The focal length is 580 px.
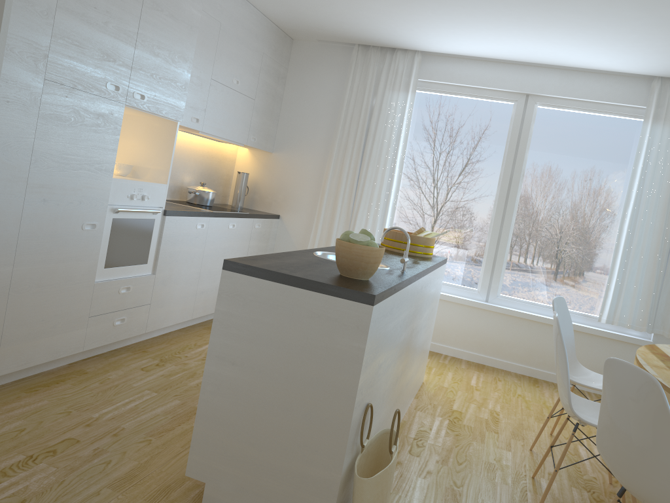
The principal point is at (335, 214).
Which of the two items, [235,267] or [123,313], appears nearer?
[235,267]

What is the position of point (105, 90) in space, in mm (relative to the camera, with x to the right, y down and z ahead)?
(-1242, -676, 3137)

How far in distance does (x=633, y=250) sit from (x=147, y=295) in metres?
3.85

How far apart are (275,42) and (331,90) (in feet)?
2.28

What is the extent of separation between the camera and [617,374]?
197 centimetres

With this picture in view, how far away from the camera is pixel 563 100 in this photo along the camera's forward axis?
16.8ft

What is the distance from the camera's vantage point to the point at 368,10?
4.47 metres

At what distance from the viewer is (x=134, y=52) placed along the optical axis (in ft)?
10.8

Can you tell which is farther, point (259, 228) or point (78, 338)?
point (259, 228)

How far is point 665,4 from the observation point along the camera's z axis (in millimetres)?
3368

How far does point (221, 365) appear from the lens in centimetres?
219

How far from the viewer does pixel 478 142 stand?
536 centimetres

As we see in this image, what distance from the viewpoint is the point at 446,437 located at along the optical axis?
3.35 metres

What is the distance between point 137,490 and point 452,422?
205 cm

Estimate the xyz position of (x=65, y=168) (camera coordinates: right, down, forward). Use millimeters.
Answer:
(-1381, -237, 2969)

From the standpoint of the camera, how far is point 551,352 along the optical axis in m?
5.06

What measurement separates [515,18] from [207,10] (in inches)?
87.5

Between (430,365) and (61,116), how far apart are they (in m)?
3.41

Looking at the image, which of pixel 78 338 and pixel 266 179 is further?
pixel 266 179

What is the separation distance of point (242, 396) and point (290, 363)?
0.78 feet

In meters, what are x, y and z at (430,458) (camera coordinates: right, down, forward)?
(0.50, 1.27, 3.03)

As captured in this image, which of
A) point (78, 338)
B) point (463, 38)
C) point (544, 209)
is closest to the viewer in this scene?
point (78, 338)

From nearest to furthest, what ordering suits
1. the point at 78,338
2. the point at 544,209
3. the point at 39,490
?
the point at 39,490 → the point at 78,338 → the point at 544,209
